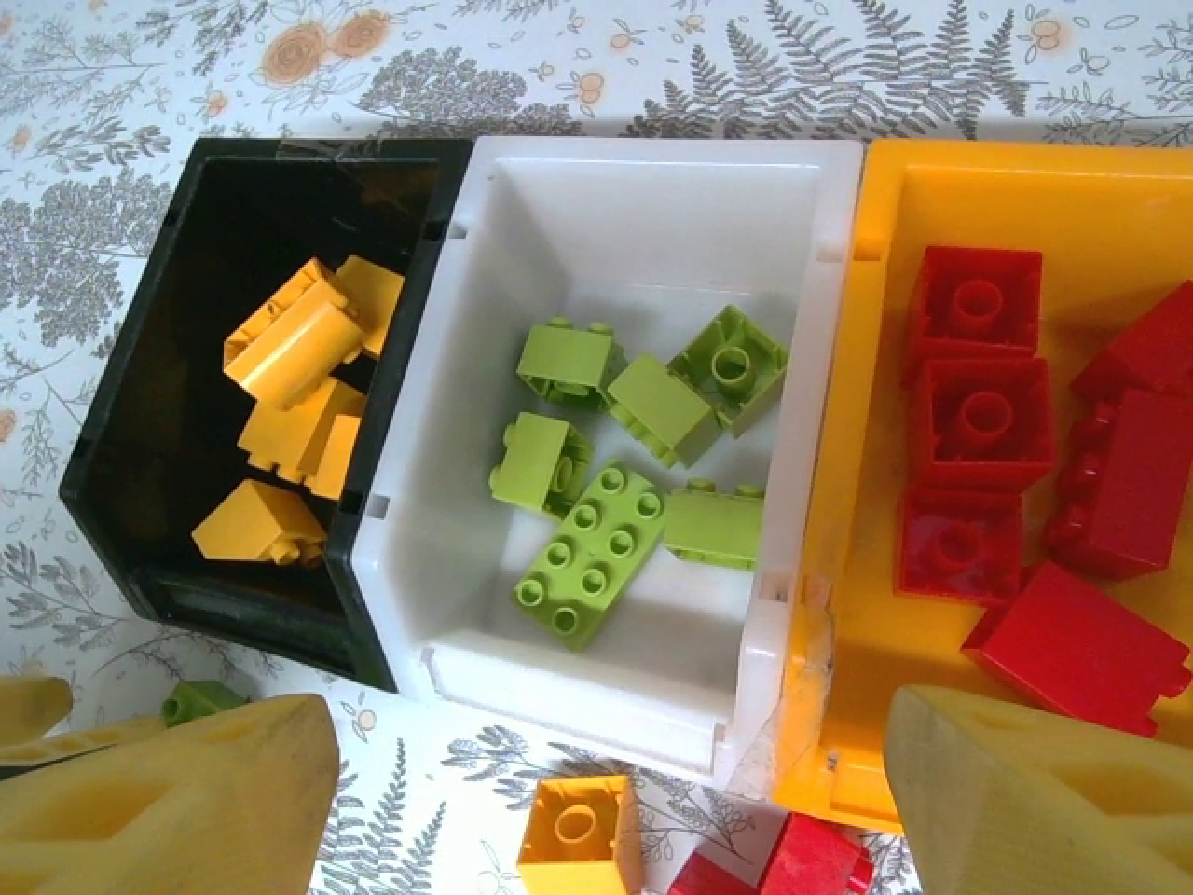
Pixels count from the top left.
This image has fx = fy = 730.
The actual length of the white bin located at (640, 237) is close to 7.1 inches.
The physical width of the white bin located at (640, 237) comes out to 4.7 inches.
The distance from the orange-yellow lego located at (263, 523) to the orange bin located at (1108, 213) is 11.3 inches.
